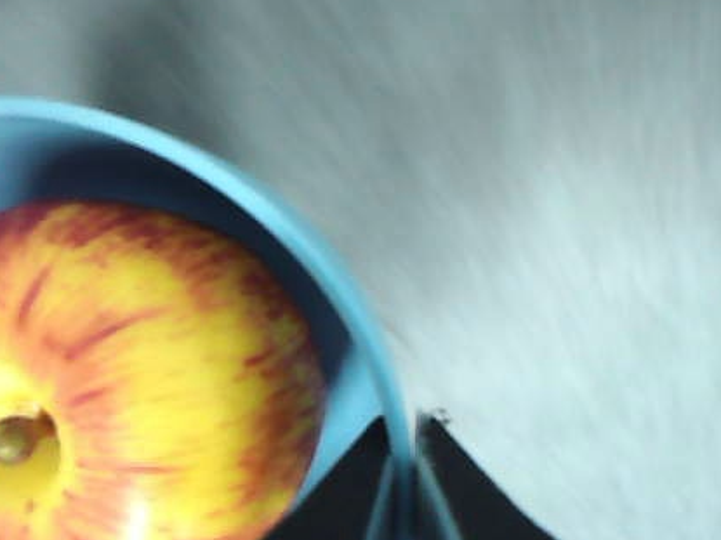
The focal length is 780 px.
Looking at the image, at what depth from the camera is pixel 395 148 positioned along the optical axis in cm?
20.2

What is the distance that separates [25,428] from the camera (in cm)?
12.7

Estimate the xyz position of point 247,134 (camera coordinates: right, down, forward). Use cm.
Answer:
(-3.0, -3.6, 21.0)

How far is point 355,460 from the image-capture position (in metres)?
0.110

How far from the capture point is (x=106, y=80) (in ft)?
0.706

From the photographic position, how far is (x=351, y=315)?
0.126 metres

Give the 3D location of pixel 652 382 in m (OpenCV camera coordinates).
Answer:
(0.077, 0.030, 0.203)

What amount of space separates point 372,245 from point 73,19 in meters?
0.098

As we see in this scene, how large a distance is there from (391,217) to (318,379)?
75mm

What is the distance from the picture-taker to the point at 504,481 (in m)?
0.220

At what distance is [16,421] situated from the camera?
0.128 m

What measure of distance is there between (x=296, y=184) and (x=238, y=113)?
0.024 m

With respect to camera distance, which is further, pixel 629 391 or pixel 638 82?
pixel 629 391

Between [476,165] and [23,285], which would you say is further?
[476,165]

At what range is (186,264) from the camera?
0.130 m

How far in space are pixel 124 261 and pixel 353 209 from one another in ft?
0.296

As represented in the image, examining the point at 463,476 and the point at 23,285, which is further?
the point at 23,285
